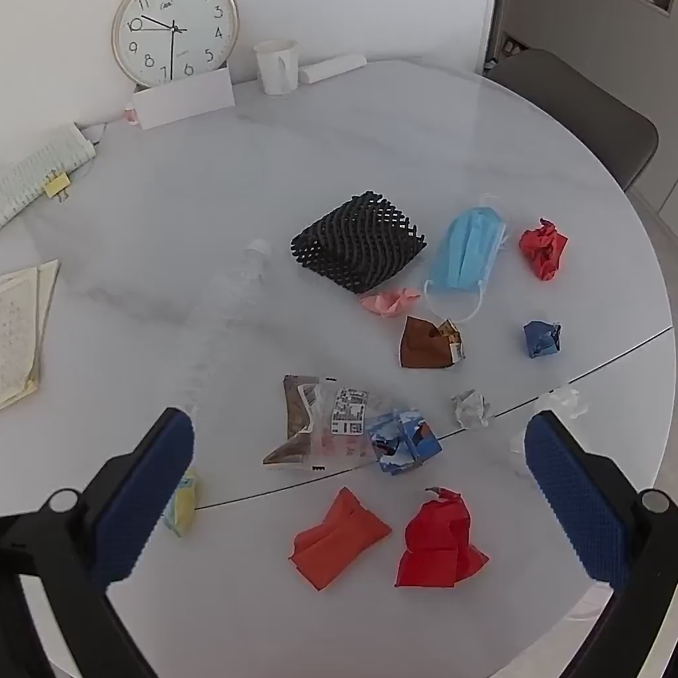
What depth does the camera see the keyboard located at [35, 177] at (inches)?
About 22.2 inches

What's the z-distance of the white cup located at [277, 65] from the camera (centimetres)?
About 66.2 centimetres

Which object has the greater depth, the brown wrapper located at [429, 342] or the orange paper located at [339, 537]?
The brown wrapper

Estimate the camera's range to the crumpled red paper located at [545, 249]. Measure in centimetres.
About 45.7 centimetres

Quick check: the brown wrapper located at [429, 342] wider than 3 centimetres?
Yes

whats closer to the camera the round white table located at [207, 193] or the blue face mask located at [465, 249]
The blue face mask

